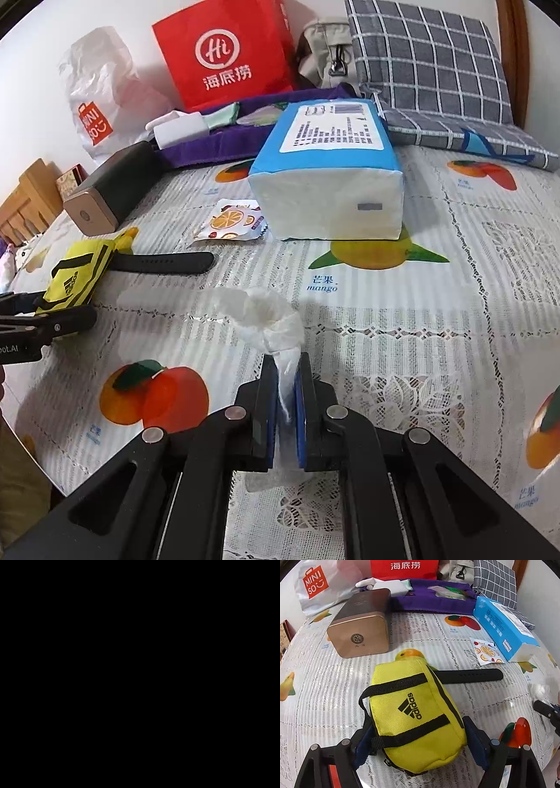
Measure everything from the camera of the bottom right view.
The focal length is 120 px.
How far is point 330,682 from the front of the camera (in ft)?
0.449

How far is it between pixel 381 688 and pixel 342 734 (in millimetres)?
73

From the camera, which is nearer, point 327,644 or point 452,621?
point 327,644

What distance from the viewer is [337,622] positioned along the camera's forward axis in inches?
4.51

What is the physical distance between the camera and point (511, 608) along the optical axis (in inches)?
14.70

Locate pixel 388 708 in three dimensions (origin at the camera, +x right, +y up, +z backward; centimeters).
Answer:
(-2.7, -3.0, -9.9)

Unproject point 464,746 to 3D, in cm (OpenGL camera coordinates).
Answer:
(3.8, -6.1, -8.5)

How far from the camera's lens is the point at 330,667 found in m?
0.151

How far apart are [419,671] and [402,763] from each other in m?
0.087

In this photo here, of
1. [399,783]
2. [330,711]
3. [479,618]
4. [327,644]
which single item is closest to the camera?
[399,783]

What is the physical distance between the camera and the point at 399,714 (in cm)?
9.8

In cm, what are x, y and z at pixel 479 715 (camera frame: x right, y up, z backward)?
(7.1, -4.8, -12.6)

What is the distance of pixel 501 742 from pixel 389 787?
109mm

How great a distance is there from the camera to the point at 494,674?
0.158 meters

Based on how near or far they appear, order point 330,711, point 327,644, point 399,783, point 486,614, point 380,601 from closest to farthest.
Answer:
point 399,783
point 330,711
point 380,601
point 327,644
point 486,614

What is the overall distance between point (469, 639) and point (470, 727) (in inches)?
6.57

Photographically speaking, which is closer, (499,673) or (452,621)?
(499,673)

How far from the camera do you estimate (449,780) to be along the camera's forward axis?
85 mm

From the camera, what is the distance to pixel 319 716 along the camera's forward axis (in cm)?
10.8

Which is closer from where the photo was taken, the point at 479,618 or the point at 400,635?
the point at 400,635

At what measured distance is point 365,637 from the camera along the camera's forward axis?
0.140 m

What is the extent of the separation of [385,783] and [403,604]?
28.5 cm

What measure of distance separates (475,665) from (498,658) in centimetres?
5.8
